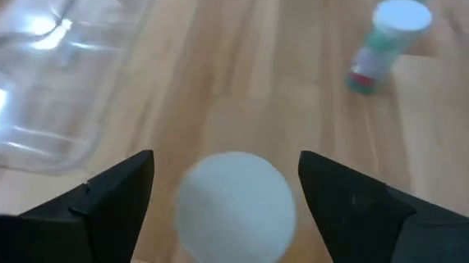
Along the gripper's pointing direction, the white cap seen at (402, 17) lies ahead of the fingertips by 6.0 cm.
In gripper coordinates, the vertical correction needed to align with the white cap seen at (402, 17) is 5.8 cm up.
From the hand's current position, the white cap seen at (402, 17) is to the right.
